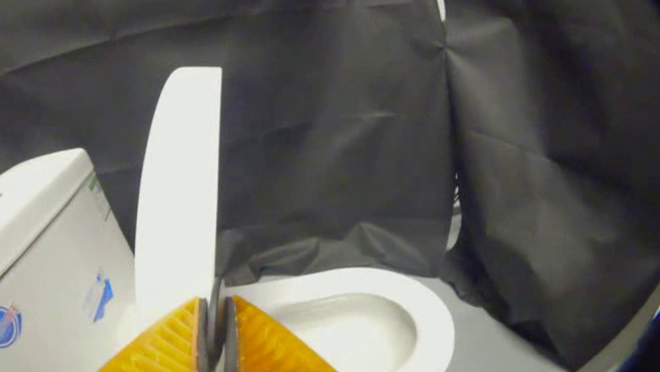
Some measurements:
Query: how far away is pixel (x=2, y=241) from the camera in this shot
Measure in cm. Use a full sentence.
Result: The estimated depth of pixel (x=2, y=241) from the camera is 15.8 cm.
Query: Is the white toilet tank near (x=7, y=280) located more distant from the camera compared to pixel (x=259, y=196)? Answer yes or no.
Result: No.
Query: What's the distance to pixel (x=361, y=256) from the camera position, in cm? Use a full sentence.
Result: Relative to the camera, pixel (x=361, y=256) sits at a depth of 127.1 cm.
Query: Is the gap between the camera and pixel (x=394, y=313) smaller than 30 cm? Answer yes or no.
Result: No.
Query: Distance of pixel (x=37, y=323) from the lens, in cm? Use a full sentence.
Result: Looking through the camera, pixel (x=37, y=323) is about 17.3 cm away.
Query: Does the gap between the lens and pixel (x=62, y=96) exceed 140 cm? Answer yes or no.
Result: No.
